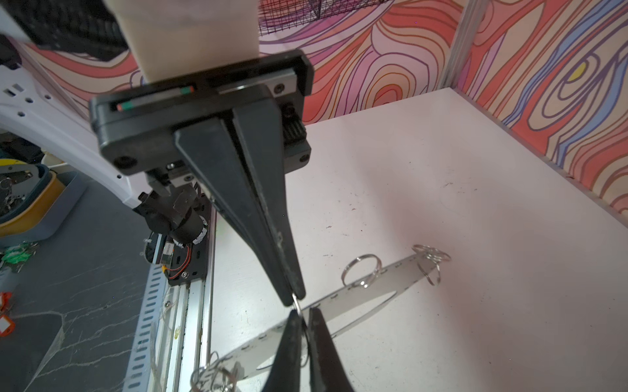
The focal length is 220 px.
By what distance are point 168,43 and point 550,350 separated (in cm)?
49.3

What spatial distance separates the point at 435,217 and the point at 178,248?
20.07 inches

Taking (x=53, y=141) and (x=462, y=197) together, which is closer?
(x=53, y=141)

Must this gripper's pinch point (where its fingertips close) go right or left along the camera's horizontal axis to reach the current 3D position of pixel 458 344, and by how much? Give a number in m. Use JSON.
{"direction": "right", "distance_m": 0.220}

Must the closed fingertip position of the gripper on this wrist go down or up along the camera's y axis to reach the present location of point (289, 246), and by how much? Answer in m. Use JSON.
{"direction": "up", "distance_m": 0.031}

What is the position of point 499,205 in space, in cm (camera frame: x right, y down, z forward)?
(37.7, 1.8, 41.5)

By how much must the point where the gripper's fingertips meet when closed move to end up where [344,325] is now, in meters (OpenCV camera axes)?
(0.068, 0.136, 0.240)

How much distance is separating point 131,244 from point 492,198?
0.75 meters

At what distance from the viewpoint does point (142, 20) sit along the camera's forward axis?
0.232ft

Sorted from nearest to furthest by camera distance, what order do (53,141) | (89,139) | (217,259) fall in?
(53,141) < (89,139) < (217,259)

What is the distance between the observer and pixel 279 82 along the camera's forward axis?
113mm

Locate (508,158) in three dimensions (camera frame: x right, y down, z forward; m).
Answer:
(0.452, -0.076, 0.477)

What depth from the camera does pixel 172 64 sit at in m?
0.09

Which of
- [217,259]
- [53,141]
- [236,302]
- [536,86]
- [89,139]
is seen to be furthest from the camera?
[536,86]

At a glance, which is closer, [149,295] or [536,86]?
[149,295]

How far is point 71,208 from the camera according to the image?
560mm

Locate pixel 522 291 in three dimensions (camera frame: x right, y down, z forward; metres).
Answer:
(0.334, 0.136, 0.330)

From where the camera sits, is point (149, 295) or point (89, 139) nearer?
point (89, 139)

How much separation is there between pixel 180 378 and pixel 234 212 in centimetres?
37.4

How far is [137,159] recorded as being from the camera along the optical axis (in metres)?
0.09

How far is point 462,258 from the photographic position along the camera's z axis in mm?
370

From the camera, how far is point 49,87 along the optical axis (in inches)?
11.19

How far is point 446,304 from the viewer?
0.33 meters

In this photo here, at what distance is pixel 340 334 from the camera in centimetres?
32.9

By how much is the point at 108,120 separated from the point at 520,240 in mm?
542

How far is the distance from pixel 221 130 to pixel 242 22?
0.133 ft

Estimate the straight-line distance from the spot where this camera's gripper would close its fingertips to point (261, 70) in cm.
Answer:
11.1
